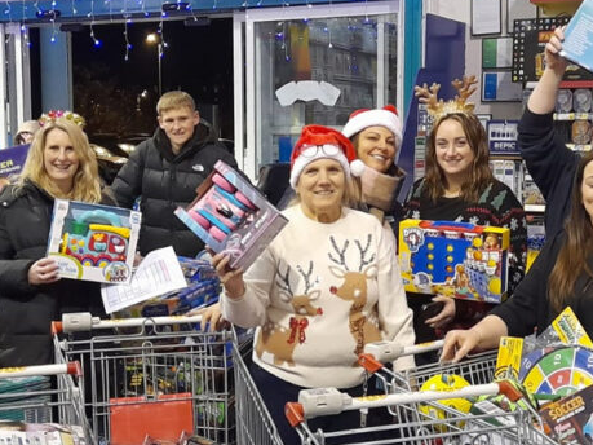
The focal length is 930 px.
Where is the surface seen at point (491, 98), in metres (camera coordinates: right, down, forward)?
(1.21, -0.77, 5.72)

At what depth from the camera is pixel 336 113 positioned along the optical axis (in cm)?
664

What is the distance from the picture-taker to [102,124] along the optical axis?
316 inches

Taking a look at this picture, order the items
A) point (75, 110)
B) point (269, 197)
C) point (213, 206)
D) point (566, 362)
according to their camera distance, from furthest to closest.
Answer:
point (75, 110), point (269, 197), point (213, 206), point (566, 362)

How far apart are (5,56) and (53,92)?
467 mm

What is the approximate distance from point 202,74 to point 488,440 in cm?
563

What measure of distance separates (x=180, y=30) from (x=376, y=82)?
1.82 meters

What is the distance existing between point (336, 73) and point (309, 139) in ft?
12.0

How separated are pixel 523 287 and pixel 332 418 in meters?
0.71

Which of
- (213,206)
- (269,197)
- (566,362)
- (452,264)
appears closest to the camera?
(566,362)

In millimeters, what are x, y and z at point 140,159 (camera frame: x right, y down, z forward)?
(-775, -312, 4723)

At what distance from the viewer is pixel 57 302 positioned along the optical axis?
3.46m

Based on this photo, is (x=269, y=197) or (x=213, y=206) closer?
(x=213, y=206)

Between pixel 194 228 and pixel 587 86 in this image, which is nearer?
pixel 194 228

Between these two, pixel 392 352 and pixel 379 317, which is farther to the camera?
pixel 379 317

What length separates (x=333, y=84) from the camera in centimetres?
659

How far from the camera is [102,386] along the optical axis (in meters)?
3.07

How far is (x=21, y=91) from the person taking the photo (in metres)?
7.92

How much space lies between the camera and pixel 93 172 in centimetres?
363

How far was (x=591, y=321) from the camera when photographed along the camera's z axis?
2.50 m

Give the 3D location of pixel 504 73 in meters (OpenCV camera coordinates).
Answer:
(1.28, -0.92, 5.68)

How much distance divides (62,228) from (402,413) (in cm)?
153

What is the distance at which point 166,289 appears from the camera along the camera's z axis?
122 inches
